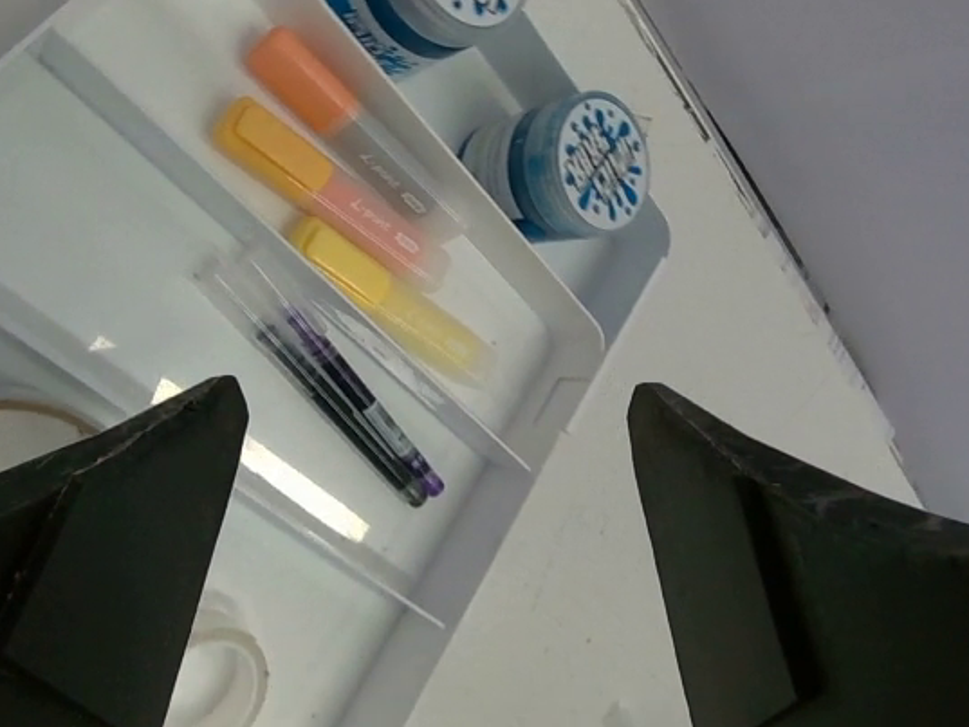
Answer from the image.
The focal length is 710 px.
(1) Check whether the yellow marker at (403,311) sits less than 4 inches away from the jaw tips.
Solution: no
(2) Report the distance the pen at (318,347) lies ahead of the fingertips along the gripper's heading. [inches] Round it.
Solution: 4 inches
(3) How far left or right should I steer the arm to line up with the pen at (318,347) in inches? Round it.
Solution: left: 2 inches
